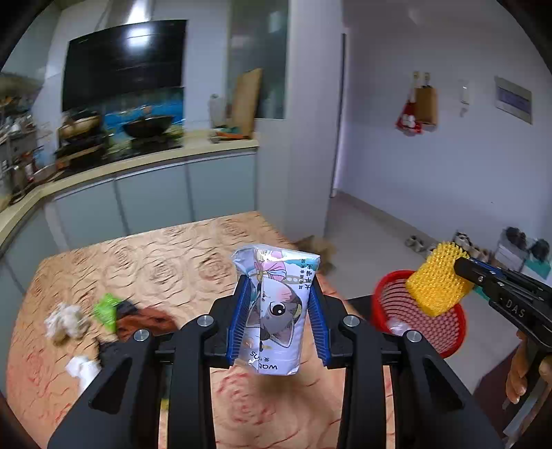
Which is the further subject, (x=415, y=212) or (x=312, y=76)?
(x=415, y=212)

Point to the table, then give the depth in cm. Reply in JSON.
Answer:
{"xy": [165, 252], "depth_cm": 39.1}

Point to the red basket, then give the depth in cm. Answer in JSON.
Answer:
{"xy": [445, 331], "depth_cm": 28.9}

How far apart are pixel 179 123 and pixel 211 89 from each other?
1.107 ft

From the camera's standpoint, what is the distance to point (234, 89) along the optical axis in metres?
1.184

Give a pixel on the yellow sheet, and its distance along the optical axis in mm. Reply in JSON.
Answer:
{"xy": [435, 279], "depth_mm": 166}

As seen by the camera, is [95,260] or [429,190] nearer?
[95,260]

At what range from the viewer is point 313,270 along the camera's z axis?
0.352 ft

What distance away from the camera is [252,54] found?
2.994 ft

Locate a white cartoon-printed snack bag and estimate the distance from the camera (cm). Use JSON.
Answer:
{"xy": [276, 311], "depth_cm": 10.4}

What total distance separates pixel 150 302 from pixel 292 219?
2.945ft

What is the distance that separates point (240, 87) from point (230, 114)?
0.897 ft

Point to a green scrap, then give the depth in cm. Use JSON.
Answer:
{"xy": [106, 309], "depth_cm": 22.4}

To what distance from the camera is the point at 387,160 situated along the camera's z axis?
184.0 centimetres

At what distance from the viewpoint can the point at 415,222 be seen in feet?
5.774

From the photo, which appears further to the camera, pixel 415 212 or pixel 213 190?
pixel 415 212

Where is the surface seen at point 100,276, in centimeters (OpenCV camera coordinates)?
(-34.6, 9.3, 30.4)

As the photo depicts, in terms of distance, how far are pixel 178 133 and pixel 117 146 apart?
45.0cm

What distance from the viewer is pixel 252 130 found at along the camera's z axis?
1.070m

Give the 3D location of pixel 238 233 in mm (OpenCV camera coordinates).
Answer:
(-82, 9, 467)

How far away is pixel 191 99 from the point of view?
1.214 m

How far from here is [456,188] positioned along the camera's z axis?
1307 millimetres
